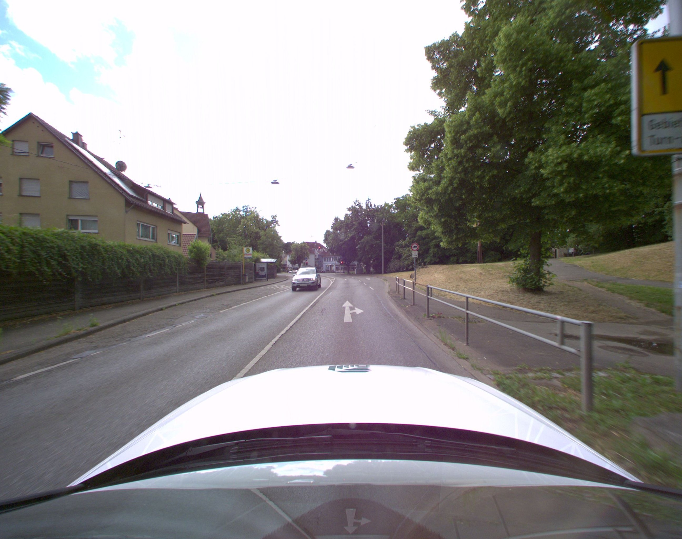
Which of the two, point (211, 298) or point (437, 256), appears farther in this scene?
point (437, 256)

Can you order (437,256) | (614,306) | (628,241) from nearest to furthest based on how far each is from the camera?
(614,306) < (628,241) < (437,256)

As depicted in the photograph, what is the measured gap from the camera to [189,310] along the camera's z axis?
9698 mm

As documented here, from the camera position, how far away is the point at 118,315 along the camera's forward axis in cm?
778

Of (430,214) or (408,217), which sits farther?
(408,217)

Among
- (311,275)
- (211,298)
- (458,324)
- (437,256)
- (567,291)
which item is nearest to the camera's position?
(458,324)

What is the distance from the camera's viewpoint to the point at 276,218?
5082 cm

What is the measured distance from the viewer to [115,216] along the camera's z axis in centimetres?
1945

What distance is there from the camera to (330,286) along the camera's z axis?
22.9 m

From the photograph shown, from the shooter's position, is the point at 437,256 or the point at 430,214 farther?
the point at 437,256

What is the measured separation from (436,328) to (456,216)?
18.9ft

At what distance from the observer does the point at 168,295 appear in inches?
528

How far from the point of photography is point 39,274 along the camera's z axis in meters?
7.45

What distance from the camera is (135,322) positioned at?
743cm

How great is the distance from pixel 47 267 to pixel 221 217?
7325 cm

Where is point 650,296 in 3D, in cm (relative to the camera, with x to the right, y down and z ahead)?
(1113, 103, 933)

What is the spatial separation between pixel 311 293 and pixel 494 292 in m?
10.3

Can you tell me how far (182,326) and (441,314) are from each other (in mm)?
7516

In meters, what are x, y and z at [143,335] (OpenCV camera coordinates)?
(-5.00, 1.64, 6.31)

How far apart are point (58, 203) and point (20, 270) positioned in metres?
18.2

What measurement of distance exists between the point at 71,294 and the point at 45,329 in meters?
3.12

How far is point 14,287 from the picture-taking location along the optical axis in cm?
680

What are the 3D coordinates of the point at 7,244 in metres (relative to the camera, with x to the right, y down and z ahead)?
(-8.30, -0.57, 6.25)
